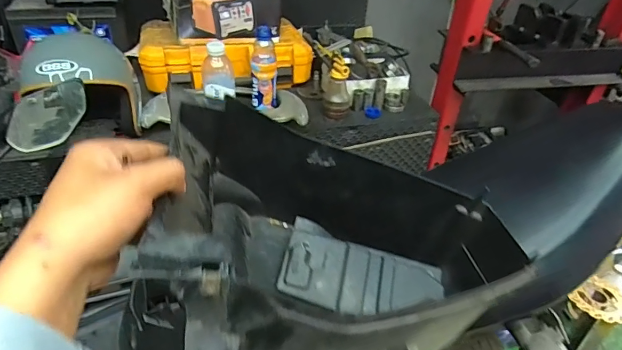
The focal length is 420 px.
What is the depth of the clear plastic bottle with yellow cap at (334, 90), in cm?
105.8
